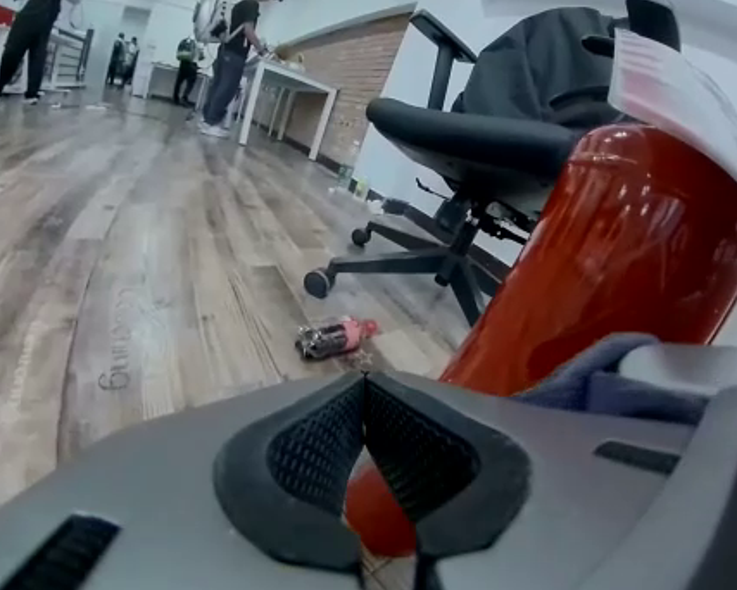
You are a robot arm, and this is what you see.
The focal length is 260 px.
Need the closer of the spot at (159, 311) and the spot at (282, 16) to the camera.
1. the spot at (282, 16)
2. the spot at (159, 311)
2
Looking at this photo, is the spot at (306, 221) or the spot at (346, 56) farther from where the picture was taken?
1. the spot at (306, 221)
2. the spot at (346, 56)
2
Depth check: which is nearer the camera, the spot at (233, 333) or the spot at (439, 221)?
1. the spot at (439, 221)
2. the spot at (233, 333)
2
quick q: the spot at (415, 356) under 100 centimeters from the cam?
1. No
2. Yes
2
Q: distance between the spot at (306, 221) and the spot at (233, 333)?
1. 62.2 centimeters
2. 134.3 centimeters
1
